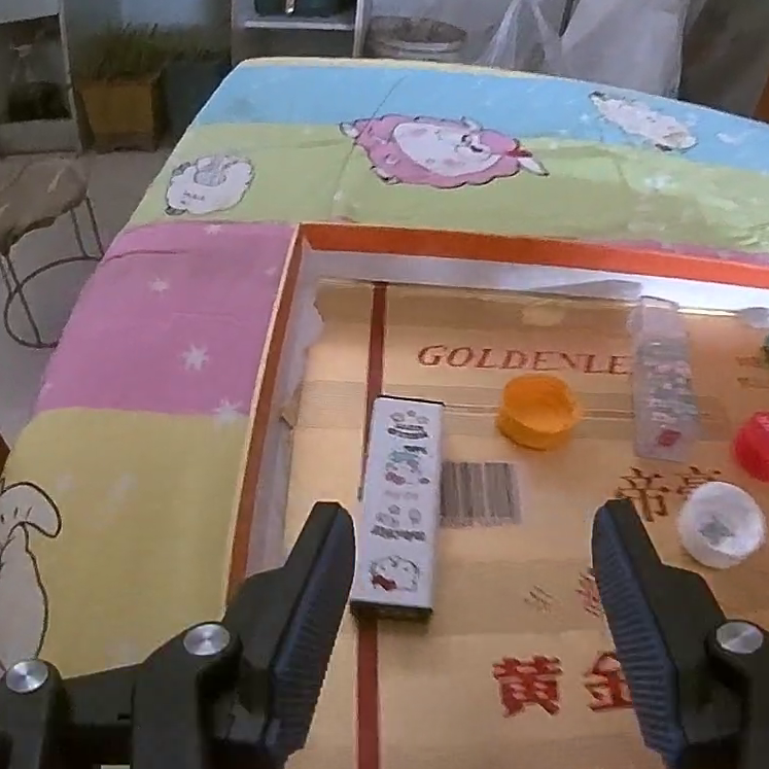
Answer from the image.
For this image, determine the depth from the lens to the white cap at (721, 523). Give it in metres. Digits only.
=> 0.205
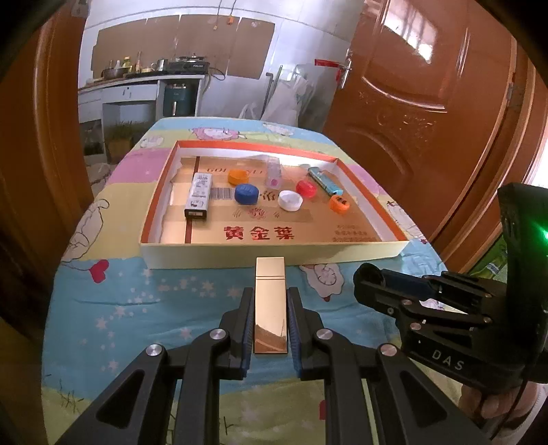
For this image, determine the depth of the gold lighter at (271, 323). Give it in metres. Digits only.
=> 0.105
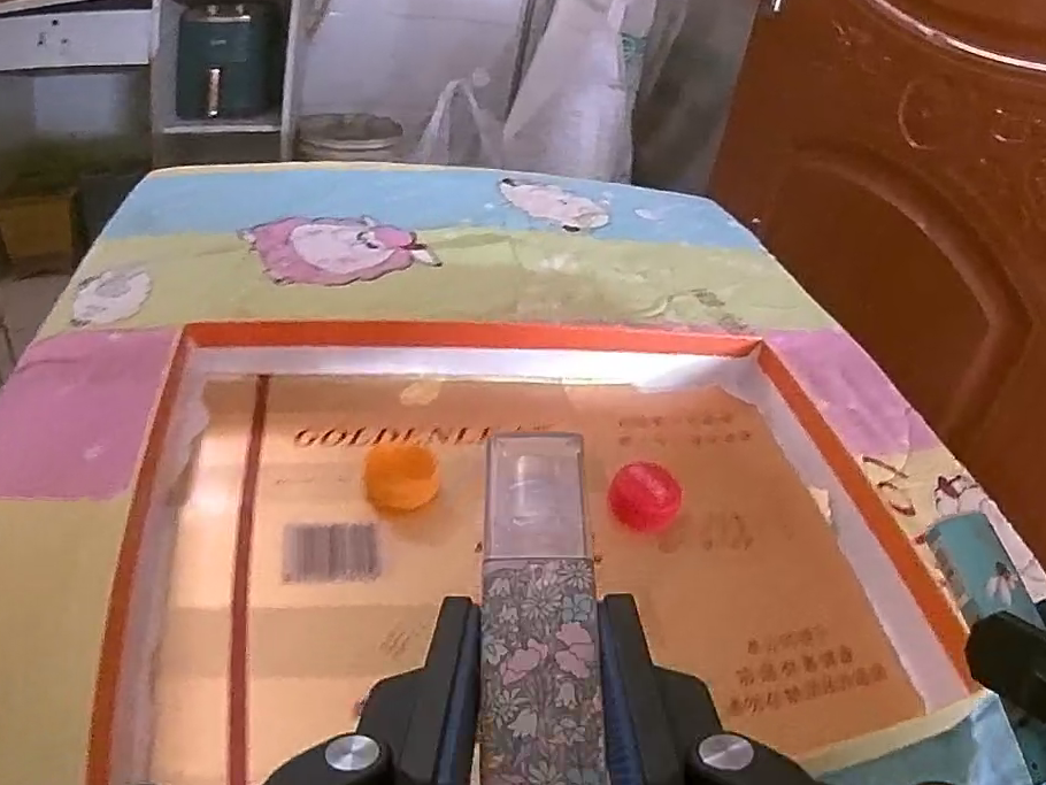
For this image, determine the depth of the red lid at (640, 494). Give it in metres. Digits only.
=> 0.283
